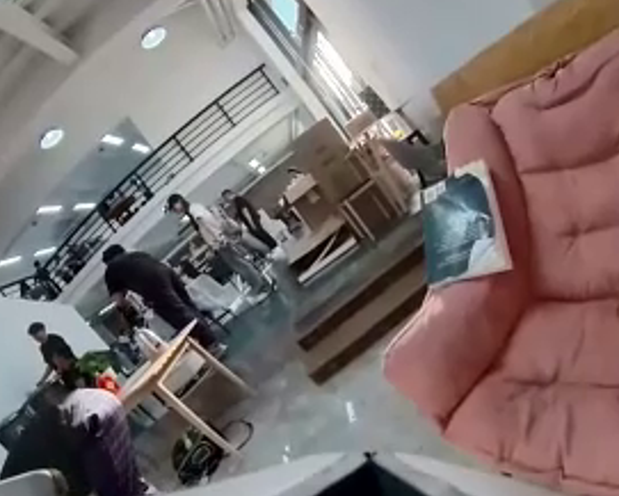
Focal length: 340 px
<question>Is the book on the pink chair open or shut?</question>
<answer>The book is shut, with its cover showing.</answer>
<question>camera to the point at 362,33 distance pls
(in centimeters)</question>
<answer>279.2cm</answer>
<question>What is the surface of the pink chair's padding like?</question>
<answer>It is tufted, with puckered dimples and creases dividing the padding into soft sections.</answer>
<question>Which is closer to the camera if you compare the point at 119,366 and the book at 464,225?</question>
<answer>the book at 464,225</answer>
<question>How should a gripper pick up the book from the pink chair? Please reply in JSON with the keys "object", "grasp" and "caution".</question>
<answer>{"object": "book", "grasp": "pinch it across its thickness at an edge that is clear of the padding", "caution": "lift gently so the cover does not bend and the book does not slide off the armrest"}</answer>
